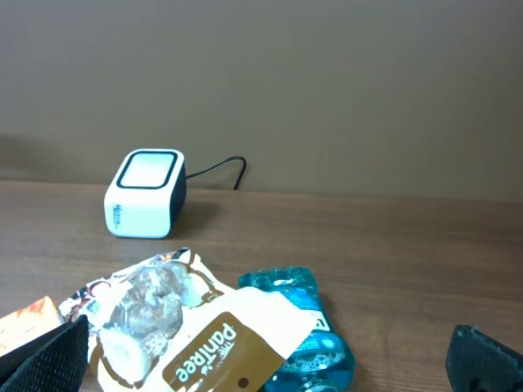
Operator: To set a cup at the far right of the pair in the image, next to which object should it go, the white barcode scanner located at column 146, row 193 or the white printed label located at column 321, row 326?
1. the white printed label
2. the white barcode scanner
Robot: 1.
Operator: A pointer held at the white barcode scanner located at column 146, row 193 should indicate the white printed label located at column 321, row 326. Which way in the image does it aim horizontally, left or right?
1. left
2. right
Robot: 2.
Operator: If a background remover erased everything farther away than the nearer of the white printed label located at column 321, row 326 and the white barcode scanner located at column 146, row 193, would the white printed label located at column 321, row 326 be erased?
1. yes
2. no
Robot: 2.
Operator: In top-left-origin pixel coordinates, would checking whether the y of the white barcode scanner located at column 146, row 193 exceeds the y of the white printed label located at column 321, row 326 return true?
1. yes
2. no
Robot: 2.
